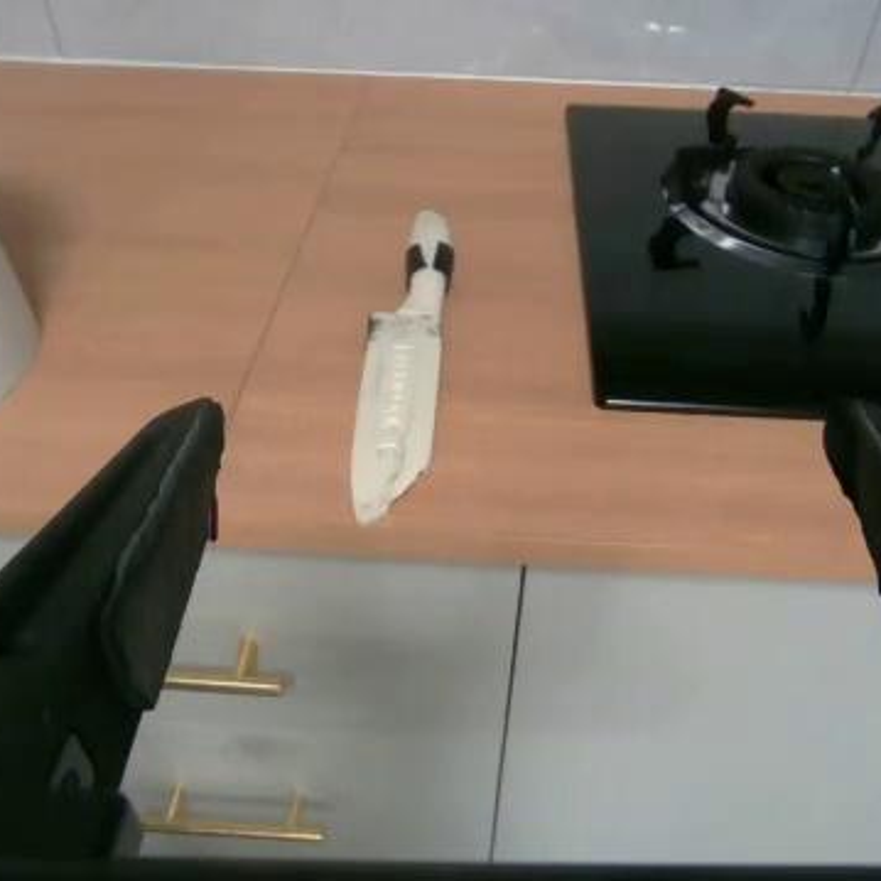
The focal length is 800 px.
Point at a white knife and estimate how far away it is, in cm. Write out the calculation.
Position in the image: (398, 374)
Edges: (363, 364), (441, 372)
Span in pixels = √((441 − 363)² + (372 − 364)²) = 78 px
True span ≈ 3.9 cm
Depth = focal length × true span / span in pixels = 800 × 3.9 / 78 = 40.0 cm
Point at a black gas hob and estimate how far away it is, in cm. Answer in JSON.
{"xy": [867, 244], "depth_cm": 52.0}
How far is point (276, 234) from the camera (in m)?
0.494
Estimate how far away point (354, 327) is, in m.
0.436
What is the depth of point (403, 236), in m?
0.498
